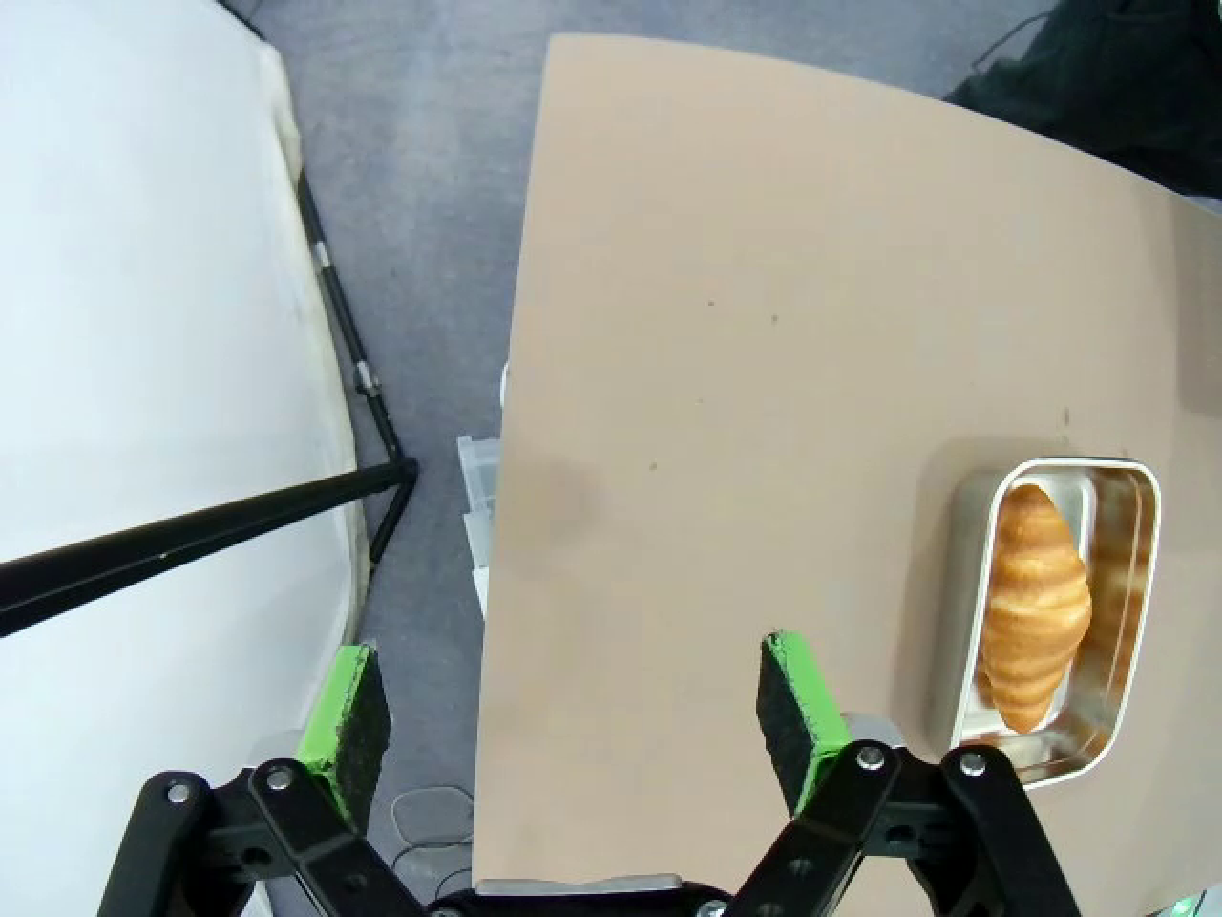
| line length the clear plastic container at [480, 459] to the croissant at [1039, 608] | 37.2 inches. |
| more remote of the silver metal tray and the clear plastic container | The clear plastic container. |
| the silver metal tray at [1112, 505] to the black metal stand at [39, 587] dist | 23.5 inches. |
